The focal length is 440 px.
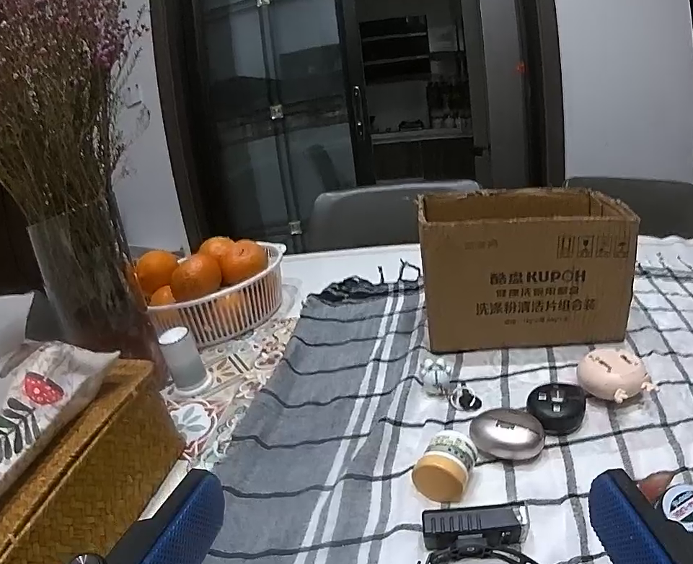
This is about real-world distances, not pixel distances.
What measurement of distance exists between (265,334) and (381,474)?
1.046 feet

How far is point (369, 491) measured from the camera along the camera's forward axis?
1.030 ft

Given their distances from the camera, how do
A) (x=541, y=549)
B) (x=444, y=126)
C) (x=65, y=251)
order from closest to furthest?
(x=541, y=549)
(x=65, y=251)
(x=444, y=126)

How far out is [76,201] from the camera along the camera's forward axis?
1.351ft

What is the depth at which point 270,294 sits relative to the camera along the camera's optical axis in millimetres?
643

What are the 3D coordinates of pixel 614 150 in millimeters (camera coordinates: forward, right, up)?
(1417, 989, 540)

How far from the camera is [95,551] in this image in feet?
0.84

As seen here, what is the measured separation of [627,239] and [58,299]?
62.5 centimetres

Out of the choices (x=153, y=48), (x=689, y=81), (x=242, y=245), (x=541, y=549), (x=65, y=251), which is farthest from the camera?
(x=153, y=48)

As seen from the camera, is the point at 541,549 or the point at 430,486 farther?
the point at 430,486

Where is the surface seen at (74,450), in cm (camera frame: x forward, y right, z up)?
(27.4, -21.2, -11.6)

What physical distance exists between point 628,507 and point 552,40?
5.570 feet

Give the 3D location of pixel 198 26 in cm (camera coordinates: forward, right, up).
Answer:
(161.2, -66.1, 111.0)

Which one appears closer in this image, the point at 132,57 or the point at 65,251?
the point at 65,251

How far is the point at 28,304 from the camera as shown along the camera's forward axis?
0.31 metres

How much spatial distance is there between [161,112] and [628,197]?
1721 millimetres

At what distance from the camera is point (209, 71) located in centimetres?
169.8

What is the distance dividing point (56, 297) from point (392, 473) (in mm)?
414

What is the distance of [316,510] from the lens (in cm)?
30.5

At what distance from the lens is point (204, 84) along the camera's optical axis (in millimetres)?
1717

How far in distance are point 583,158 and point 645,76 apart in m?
0.45

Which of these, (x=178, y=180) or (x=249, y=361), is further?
(x=178, y=180)

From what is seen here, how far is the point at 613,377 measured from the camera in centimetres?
33.6
